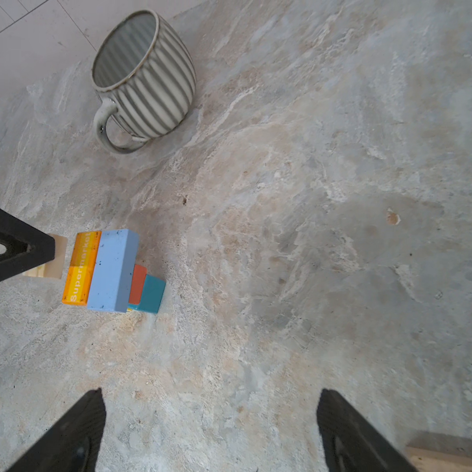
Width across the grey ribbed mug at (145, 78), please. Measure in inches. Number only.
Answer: 3.7
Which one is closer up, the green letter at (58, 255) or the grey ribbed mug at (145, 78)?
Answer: green letter
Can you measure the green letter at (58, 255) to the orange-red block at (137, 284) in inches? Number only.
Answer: 2.4
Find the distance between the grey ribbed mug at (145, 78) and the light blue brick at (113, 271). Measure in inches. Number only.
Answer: 6.5
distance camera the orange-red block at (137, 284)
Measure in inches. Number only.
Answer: 8.6
